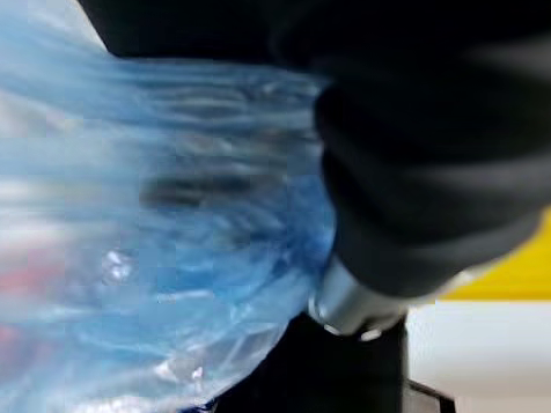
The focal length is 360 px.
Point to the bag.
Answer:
[90,253]

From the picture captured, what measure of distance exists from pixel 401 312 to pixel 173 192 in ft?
0.30

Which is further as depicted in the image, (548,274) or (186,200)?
(548,274)

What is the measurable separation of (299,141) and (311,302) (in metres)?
0.06

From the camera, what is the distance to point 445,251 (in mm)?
76

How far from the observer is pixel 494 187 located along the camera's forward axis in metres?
0.06

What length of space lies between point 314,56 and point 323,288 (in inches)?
2.84

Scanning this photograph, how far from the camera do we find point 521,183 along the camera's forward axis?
0.208ft

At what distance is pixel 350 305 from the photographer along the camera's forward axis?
10.9 centimetres

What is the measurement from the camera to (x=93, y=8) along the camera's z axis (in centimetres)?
11.9

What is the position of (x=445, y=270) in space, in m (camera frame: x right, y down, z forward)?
(0.039, 0.015, 0.081)

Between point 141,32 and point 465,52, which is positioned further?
point 141,32

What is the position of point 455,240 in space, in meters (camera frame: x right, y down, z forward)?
(0.038, 0.007, 0.074)

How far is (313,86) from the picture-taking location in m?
0.13

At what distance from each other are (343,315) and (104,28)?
0.12m

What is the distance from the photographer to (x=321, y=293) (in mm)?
119

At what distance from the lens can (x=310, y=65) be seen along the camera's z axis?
73 mm

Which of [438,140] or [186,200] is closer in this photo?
[438,140]
